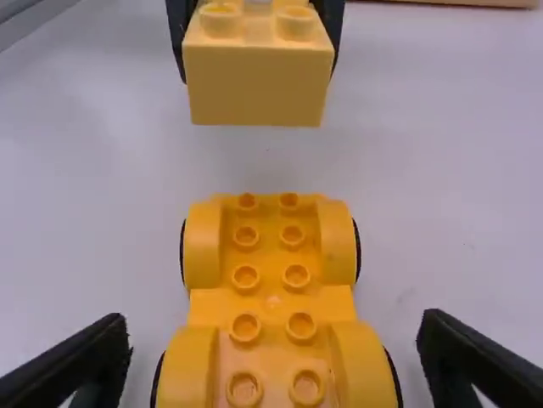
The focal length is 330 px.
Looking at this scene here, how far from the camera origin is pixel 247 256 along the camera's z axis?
0.11 meters

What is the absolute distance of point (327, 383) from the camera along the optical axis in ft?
0.28

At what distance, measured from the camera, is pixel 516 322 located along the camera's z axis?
122 mm

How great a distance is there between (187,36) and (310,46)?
0.03 meters

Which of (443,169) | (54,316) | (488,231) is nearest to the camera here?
(54,316)

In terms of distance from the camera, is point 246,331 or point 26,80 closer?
point 246,331

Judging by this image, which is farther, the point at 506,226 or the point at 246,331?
the point at 506,226

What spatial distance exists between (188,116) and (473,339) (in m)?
0.19

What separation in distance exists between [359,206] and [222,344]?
0.311 feet

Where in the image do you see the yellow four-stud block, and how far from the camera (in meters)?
(256, 85), 0.075 meters

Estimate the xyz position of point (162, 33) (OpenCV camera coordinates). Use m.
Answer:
(-0.099, -0.157, 0.297)

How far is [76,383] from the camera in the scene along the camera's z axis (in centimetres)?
7.1

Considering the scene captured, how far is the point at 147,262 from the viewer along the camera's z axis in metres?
0.14

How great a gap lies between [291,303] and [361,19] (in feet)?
1.06

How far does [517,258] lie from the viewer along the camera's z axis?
0.461 ft

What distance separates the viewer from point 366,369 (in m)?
0.08

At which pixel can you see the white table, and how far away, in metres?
(77, 221), 0.151 metres

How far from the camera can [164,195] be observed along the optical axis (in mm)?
163

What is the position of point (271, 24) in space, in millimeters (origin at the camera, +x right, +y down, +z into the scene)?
(0, -43, 78)
